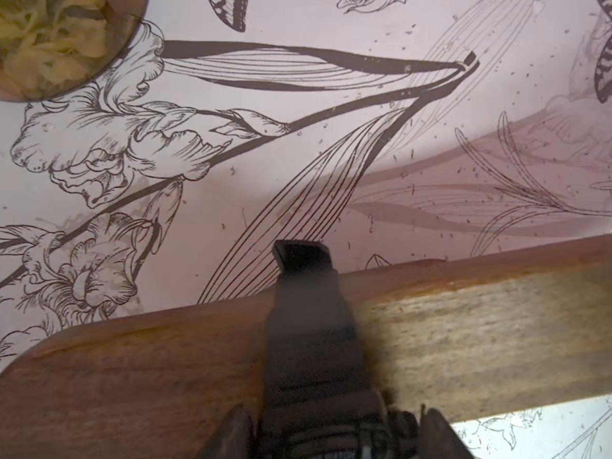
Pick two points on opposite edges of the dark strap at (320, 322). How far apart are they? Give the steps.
Actual span: about 2.6 cm
Opposite edges: (266, 324), (353, 322)
Apparent span = sqrt((353 - 266)^2 + (324 - 322)^2) = 87 px
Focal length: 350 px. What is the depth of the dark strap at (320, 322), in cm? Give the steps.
Depth = focal length * actual span / apparent span = 350 * 2.6 / 87 = 10.5 cm
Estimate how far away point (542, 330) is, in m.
0.12
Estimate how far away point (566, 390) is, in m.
0.12
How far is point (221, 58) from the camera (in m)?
0.21
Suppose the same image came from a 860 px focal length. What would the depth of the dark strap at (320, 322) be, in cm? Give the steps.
Depth = focal length * actual span / apparent span = 860 * 2.6 / 87 = 25.7 cm
